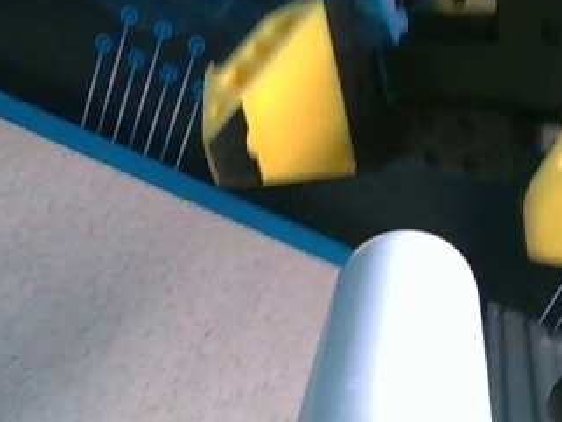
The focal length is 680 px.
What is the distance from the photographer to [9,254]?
1.746 feet

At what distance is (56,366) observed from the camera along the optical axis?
450mm

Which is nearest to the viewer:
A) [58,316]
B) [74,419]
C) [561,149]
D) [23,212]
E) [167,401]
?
[561,149]

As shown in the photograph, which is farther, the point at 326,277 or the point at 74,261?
the point at 326,277

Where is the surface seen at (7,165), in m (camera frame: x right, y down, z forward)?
(-0.236, -0.039, 0.641)

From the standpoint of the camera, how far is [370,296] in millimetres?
86

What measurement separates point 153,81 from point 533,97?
22.85 inches

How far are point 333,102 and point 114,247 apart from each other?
0.400 metres

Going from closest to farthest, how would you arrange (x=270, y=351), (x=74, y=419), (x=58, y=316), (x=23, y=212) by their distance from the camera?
1. (x=74, y=419)
2. (x=58, y=316)
3. (x=270, y=351)
4. (x=23, y=212)

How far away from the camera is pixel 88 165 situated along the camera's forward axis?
68.8cm

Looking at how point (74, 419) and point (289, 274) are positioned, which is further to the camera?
point (289, 274)

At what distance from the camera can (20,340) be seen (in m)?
0.461

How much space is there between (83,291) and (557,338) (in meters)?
0.475

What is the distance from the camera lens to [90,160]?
69.6 cm

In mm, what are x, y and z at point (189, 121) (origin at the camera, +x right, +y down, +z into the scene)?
(-92, -93, 736)

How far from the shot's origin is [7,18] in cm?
75.2

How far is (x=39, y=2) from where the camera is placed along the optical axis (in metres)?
0.735

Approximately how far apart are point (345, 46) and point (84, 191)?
47.1 cm

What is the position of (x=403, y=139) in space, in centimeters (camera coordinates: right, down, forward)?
(4.3, -2.5, 23.7)

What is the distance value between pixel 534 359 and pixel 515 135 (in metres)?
0.502

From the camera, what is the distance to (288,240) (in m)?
0.709

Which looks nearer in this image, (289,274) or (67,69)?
(289,274)

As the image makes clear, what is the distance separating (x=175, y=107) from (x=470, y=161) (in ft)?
1.801
